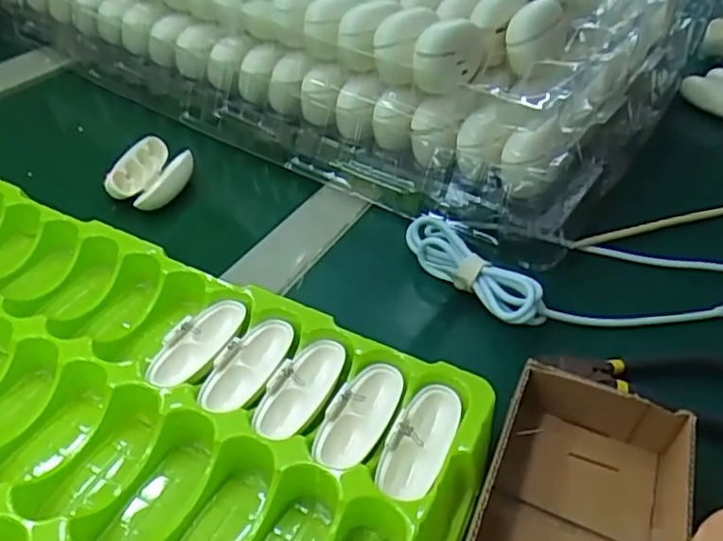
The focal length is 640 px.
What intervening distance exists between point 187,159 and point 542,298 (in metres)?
0.279

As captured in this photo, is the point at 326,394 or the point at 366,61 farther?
the point at 366,61

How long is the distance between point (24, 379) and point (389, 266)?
0.223 m

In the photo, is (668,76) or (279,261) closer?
(279,261)

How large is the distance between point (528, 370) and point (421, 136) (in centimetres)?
17.9

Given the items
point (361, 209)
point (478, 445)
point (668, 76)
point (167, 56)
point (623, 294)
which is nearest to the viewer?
point (478, 445)

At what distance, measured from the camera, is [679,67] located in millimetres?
631

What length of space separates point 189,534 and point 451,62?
1.031ft

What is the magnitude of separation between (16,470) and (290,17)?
1.111 ft

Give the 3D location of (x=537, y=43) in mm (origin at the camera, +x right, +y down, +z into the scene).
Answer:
(123, -159, 444)

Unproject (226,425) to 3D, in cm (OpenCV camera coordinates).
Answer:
(-6.0, 6.9, 28.5)

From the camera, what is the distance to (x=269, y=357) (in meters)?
0.330

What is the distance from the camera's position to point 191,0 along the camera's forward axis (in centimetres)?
50.3

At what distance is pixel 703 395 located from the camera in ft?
1.139

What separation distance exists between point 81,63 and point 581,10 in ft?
1.482

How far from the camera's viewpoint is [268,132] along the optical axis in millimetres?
480

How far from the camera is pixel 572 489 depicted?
0.983 feet

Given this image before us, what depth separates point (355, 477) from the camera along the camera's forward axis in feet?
0.874

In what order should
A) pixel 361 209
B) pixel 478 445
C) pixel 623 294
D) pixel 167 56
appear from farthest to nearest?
pixel 167 56 → pixel 361 209 → pixel 623 294 → pixel 478 445

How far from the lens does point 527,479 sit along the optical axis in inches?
11.84

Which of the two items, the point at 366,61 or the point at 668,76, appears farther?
the point at 668,76

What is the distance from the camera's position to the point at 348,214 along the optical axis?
0.460 meters

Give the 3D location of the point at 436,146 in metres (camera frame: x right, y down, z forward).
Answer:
(0.049, -0.082, 0.417)
